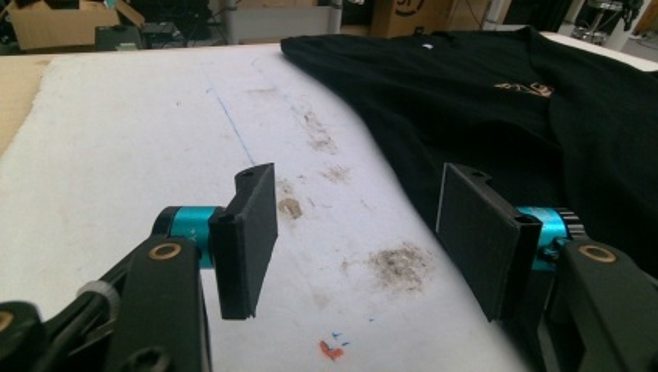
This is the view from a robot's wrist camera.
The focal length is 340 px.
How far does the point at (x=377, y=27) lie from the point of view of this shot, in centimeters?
233.1 centimeters.
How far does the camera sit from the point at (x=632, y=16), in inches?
65.9 inches.
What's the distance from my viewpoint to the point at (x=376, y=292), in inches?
5.9 inches.
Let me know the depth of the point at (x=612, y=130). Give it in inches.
11.1 inches.
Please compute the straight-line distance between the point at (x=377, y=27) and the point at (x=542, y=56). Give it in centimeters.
207.5 centimeters.
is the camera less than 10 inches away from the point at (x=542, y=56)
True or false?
False.
